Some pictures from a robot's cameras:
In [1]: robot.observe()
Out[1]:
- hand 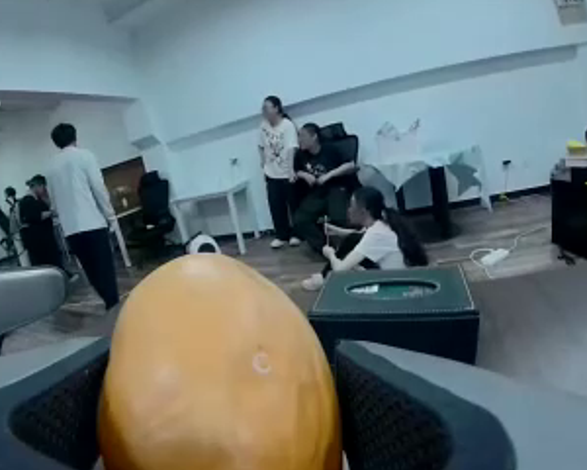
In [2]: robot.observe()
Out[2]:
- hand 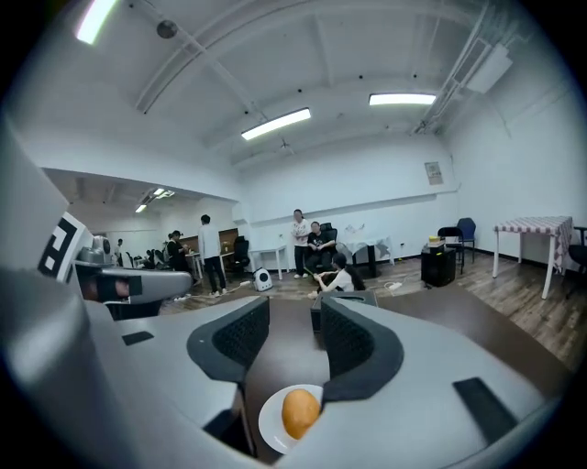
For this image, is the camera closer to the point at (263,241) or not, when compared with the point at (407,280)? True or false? False.
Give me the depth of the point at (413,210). The point at (413,210) sits about 2.81 m away.
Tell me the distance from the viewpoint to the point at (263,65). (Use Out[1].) Somewhere near 3.17 m.
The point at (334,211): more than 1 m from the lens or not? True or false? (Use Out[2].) True.
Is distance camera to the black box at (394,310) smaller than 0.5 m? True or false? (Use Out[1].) True.
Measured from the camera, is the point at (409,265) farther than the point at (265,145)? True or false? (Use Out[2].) False.
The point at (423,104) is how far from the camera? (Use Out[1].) It's 3.06 m away.
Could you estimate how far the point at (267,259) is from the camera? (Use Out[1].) Depth: 3.16 m.
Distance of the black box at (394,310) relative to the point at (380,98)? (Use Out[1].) That's roughly 3.29 m.
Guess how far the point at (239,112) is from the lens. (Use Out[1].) The camera is 3.44 m from the point at (239,112).
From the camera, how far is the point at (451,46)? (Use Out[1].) It's roughly 2.73 m from the lens.
